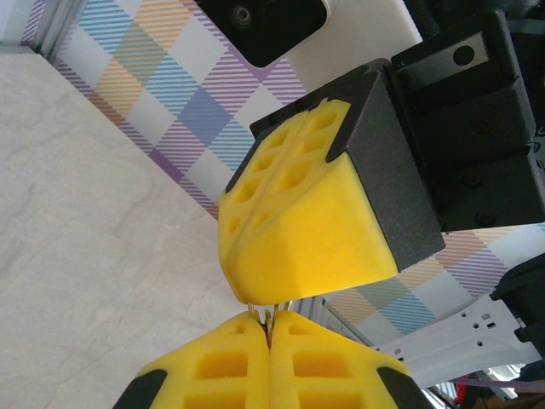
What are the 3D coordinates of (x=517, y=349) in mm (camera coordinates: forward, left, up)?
(327, -247, -143)

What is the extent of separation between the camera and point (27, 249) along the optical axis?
39.7cm

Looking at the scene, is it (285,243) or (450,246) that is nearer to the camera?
(285,243)

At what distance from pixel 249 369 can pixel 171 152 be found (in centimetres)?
71.4

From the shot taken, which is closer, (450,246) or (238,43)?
(238,43)

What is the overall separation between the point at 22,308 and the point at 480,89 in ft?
1.443

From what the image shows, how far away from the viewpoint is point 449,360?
1.190ft

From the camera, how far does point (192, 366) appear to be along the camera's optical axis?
0.065 m

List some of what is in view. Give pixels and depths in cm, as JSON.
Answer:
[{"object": "key", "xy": [271, 316], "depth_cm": 8.6}]

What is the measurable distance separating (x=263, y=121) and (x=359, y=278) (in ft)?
0.292

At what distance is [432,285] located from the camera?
2.329ft

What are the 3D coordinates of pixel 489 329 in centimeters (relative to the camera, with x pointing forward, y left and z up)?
(35.0, -23.5, -13.1)

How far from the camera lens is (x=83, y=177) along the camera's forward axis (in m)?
0.526

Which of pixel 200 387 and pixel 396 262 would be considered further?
pixel 396 262

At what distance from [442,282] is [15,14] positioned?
0.971 meters

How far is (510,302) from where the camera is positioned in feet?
1.152

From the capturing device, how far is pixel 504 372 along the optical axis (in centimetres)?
34.3

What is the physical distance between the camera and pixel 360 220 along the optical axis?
0.078m
